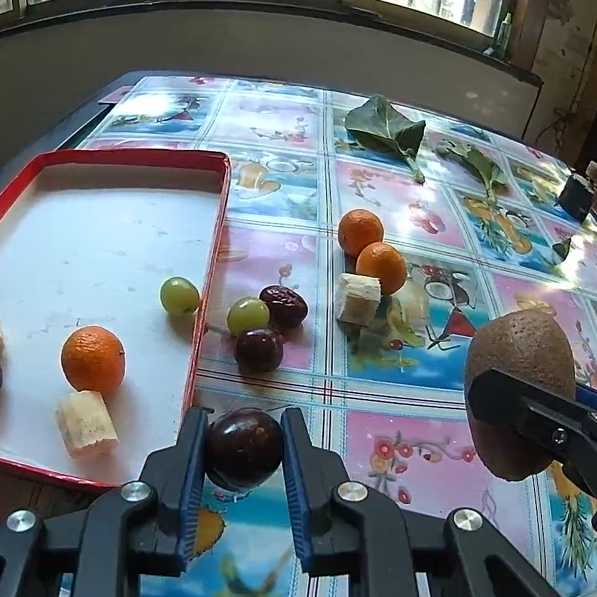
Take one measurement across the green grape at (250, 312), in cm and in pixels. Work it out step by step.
Physical span ≈ 2.5 cm
Endpoints: (226, 321), (267, 307)
Span in pixels = √((267 − 226)² + (321 − 307)²) = 43 px
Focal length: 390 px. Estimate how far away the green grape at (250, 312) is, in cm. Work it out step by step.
Distance = focal length × physical span / span in pixels = 390 × 2.5 / 43 = 22.7 cm
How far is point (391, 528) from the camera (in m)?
0.065
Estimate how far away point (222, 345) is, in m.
0.227
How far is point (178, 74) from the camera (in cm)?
55.3
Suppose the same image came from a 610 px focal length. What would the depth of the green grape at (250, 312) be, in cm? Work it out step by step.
Distance = focal length × physical span / span in pixels = 610 × 2.5 / 43 = 35.5 cm
